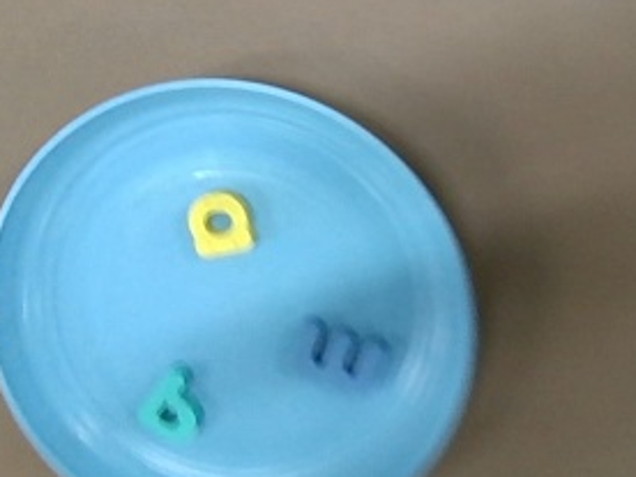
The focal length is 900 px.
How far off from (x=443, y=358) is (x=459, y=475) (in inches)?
2.50

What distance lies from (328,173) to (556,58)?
9.8 cm

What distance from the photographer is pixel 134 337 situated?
380 mm

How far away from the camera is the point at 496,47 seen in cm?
34.1

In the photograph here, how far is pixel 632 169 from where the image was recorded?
0.35 meters

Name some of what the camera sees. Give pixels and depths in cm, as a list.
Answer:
- plain sky-blue shallow plate [77,215]: 36.4 cm
- blue plate [51,335]: 37.8 cm

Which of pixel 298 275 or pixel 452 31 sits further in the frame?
pixel 298 275

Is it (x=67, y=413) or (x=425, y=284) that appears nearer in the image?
(x=425, y=284)

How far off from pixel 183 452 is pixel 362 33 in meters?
0.19

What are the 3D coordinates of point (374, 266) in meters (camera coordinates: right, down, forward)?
(0.023, 0.011, 0.360)

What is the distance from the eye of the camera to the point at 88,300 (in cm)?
37.6

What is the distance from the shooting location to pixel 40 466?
0.41m

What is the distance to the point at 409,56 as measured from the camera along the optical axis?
0.34m

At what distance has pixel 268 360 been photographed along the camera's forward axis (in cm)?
37.6

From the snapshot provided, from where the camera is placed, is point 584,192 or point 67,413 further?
point 67,413

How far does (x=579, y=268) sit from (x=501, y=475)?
0.320 feet

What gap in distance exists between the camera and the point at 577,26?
336 millimetres

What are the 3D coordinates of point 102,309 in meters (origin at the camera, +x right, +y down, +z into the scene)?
(-0.090, 0.030, 0.377)
